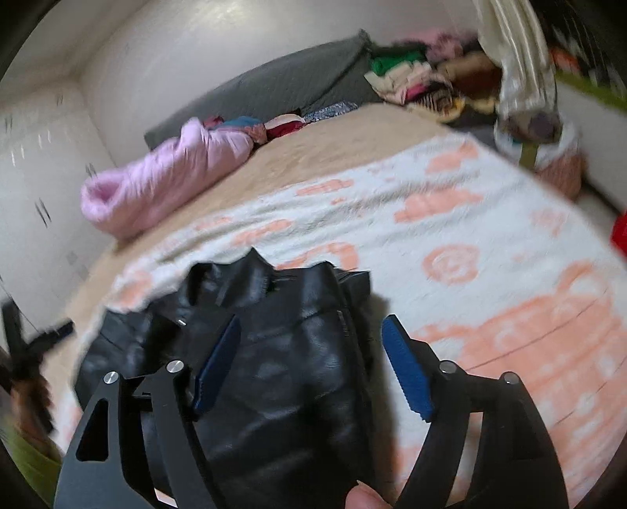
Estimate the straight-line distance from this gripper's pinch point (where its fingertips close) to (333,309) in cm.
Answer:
5.2

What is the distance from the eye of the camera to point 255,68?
1.50m

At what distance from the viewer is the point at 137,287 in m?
0.47

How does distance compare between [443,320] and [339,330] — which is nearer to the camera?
[339,330]

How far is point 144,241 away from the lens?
2.724 ft

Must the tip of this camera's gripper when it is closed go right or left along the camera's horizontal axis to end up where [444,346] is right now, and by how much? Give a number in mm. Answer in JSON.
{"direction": "right", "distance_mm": 114}

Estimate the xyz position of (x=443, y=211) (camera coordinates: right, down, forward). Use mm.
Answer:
(191, -67, 309)

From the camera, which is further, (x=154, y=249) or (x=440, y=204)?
(x=154, y=249)

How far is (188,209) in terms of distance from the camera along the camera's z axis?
882mm

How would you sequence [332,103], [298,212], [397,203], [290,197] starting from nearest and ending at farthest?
1. [397,203]
2. [298,212]
3. [290,197]
4. [332,103]

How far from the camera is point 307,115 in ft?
5.18

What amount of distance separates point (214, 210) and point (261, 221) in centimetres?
31.9

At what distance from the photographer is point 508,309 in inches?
6.54

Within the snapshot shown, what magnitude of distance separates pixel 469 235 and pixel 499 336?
0.478 feet

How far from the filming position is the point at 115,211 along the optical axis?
2.557ft

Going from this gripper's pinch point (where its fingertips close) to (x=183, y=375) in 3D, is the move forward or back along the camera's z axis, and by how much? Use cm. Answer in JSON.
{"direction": "back", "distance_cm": 6.2}

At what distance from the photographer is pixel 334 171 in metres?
0.59

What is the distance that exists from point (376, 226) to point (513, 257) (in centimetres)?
20.0

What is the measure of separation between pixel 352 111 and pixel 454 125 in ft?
2.25

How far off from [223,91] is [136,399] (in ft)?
7.14

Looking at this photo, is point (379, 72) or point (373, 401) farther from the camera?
point (379, 72)

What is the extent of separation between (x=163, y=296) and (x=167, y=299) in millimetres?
21

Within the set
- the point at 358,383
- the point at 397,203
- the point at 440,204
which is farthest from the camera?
the point at 397,203

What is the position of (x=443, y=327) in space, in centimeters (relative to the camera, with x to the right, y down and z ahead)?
(12.0, 6.4, 19.0)

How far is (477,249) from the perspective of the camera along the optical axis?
23.6 cm

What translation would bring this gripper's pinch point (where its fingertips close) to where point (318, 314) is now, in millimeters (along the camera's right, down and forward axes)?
(4, 8, 51)

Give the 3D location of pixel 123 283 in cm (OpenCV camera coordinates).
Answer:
(-51.4, 7.2, 50.5)
